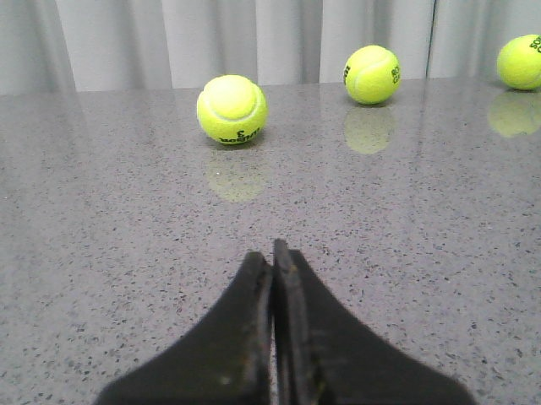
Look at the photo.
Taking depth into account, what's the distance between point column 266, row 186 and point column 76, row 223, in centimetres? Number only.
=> 14.0
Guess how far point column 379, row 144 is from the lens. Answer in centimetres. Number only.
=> 39.4
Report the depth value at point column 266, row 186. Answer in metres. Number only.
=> 0.328
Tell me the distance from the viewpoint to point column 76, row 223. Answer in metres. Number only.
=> 0.294
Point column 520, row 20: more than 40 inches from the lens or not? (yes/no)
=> no
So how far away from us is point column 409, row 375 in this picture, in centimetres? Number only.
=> 6.3
